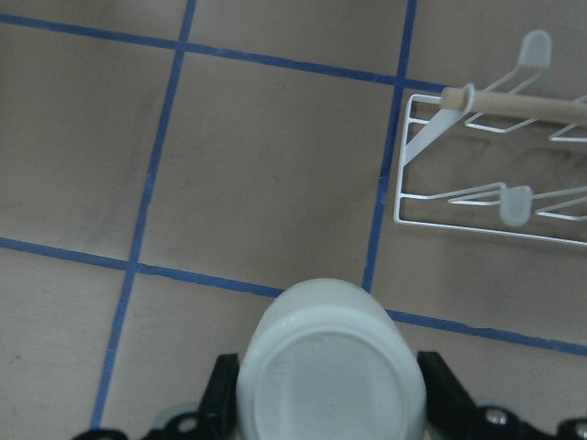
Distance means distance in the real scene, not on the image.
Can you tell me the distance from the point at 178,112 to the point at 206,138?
0.042m

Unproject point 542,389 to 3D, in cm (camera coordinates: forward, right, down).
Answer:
(41.4, 23.9, 16.9)

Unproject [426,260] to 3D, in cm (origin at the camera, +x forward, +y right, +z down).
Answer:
(42.9, 13.0, 4.4)

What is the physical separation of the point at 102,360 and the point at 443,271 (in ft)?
1.166

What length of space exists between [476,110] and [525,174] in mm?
205

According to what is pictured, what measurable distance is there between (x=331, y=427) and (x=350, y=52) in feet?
1.327

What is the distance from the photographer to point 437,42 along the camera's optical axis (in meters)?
0.450

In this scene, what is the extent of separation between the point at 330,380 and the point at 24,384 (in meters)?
0.430

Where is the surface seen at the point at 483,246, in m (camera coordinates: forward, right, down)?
(0.429, 0.187, 0.029)

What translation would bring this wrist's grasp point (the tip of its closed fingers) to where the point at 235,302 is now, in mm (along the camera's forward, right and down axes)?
(270, -75, 27)

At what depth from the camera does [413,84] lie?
446 mm

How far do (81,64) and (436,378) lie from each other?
0.479 m

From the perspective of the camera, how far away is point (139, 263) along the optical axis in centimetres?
43.5

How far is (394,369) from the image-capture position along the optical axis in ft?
0.420

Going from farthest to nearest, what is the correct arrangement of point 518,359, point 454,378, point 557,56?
point 557,56 → point 518,359 → point 454,378

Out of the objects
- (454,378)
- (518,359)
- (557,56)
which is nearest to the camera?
(454,378)

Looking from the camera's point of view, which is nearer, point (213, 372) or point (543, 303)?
point (213, 372)

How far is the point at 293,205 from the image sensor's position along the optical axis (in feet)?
1.434

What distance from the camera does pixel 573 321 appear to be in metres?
0.420

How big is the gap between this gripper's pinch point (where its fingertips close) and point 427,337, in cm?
29.3

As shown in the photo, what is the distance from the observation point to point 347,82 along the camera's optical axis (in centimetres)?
44.8

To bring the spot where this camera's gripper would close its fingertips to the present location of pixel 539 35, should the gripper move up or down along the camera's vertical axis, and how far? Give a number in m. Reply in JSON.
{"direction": "up", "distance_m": 0.183}

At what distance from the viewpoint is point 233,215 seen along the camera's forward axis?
43.8cm

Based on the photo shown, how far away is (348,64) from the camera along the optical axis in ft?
1.476

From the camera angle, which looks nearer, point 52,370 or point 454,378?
point 454,378

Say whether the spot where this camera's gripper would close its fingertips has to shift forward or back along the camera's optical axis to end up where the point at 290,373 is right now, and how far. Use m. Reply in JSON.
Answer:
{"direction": "back", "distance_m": 0.031}

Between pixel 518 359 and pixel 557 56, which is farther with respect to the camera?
pixel 557 56
